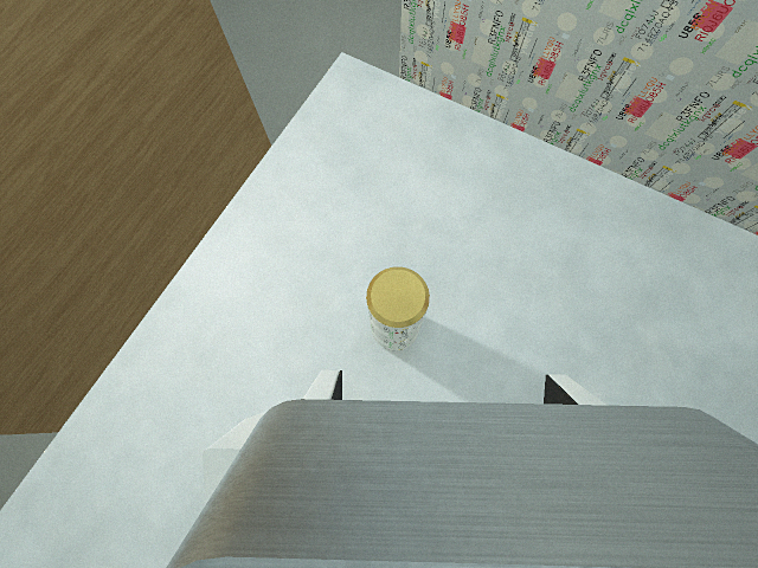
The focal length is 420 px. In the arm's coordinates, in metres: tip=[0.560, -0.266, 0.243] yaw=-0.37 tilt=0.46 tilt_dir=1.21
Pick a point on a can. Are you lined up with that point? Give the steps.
Can: at (397, 307)
Spot straight below the gripper: (405, 410)
Gap right in the image ≈ -0.012 m
Gap up in the image ≈ 0.078 m
Image right, in the arm's axes = (cos(yaw), sin(yaw)) = (cos(-0.37), sin(-0.37)) = (0.932, -0.362)
Image up, in the arm's axes = (-sin(yaw), cos(yaw)) = (0.362, 0.932)
Move = gap right × image right + gap up × image up = -0.012 × (0.932, -0.362) + 0.078 × (0.362, 0.932) = (0.017, 0.077) m
Goal = tip + move = (0.560, -0.266) + (0.017, 0.077) = (0.577, -0.189) m
Distance to move = √(0.017² + 0.077²) = 0.079 m
Lined up (within 0.02 m)? 0.079 ≥ 0.02, so no
